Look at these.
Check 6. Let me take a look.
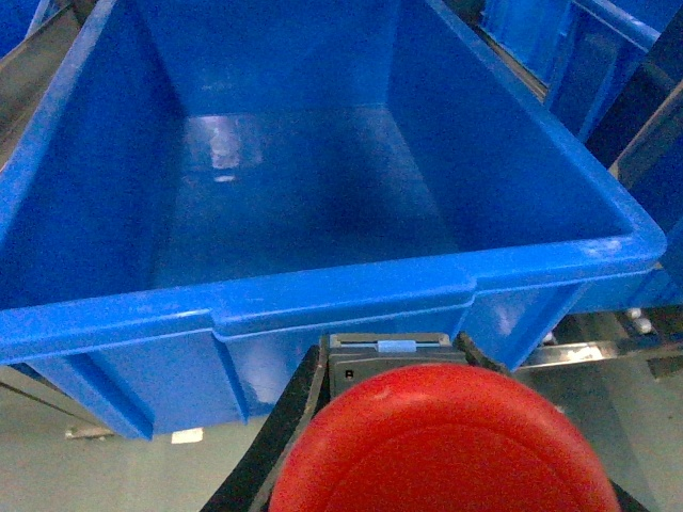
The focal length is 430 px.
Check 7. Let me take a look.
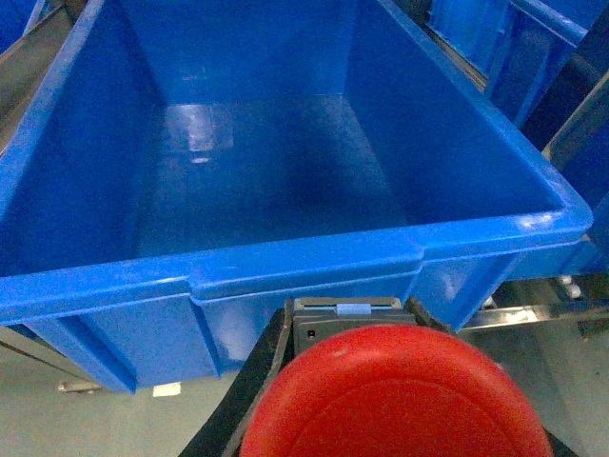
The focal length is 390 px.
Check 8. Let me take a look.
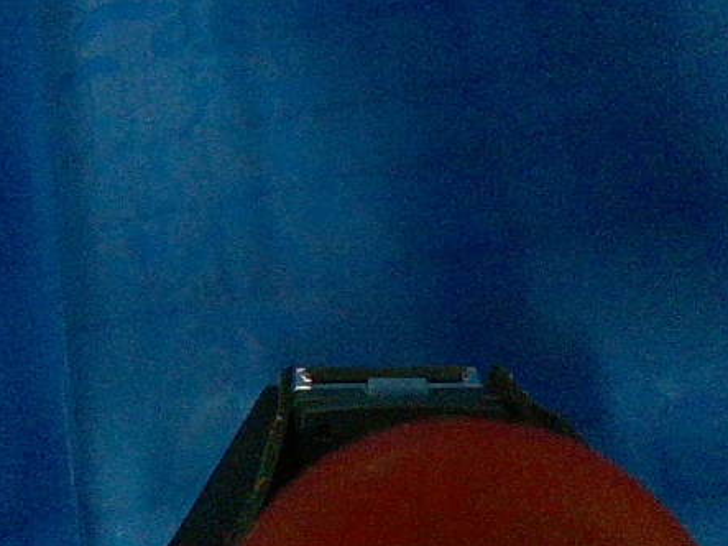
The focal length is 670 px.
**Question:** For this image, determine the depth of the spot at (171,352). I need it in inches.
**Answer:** 7.2 in

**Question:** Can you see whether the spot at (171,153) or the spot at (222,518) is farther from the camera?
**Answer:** the spot at (171,153)

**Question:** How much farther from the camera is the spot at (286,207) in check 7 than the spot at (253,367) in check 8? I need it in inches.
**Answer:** 11.7 in

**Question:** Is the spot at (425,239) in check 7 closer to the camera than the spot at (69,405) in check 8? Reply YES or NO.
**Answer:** NO

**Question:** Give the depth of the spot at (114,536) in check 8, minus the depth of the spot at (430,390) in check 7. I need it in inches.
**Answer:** 4.2 in

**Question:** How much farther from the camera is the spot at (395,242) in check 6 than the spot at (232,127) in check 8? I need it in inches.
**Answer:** 10.6 in

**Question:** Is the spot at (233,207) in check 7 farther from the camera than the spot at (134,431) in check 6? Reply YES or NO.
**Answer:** YES

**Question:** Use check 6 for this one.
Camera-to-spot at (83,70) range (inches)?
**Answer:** 13.6 in

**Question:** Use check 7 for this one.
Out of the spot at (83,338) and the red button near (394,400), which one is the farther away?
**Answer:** the spot at (83,338)

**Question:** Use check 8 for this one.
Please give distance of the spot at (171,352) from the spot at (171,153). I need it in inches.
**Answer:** 2.4 in

